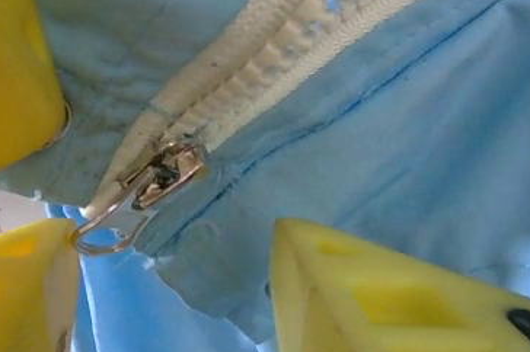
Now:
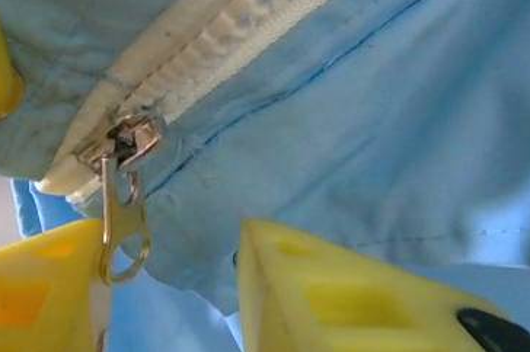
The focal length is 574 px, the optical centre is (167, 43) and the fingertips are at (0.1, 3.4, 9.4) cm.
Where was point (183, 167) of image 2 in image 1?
[221, 196]
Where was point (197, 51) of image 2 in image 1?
[242, 81]
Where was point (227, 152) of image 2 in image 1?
[265, 181]
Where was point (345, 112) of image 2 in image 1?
[376, 141]
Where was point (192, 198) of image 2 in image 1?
[230, 227]
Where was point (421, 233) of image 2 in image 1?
[458, 264]
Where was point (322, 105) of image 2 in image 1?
[358, 137]
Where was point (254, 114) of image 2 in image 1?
[291, 144]
